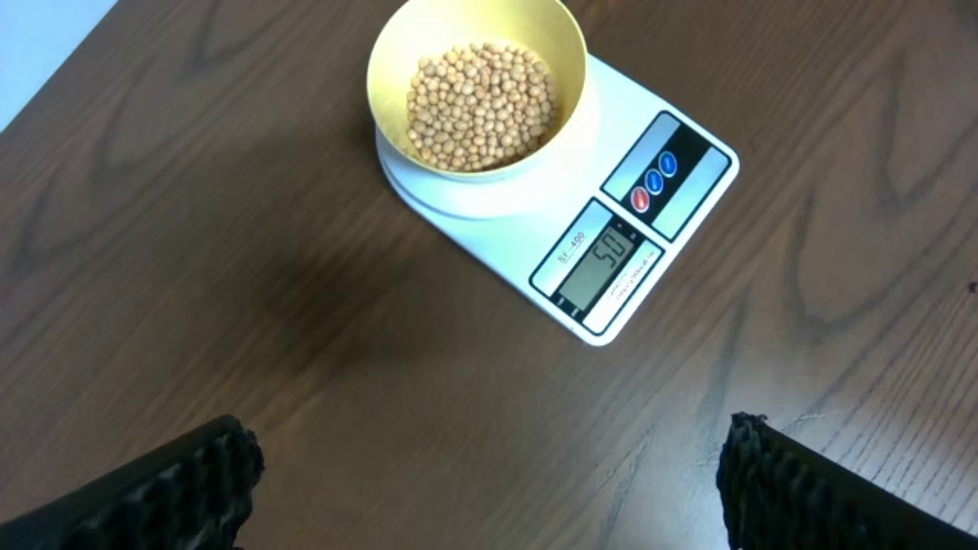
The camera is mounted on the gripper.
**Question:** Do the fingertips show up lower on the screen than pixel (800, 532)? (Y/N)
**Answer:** N

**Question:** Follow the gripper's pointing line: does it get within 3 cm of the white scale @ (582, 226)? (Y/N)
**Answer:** N

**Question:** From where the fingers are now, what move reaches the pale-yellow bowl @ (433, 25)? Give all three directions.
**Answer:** 3.5 cm left, 7.6 cm up, 25.5 cm forward

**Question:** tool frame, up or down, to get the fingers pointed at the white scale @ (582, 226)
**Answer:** down

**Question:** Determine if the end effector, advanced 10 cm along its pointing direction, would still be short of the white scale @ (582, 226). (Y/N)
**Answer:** Y

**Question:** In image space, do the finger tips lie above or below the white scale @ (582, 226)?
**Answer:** below

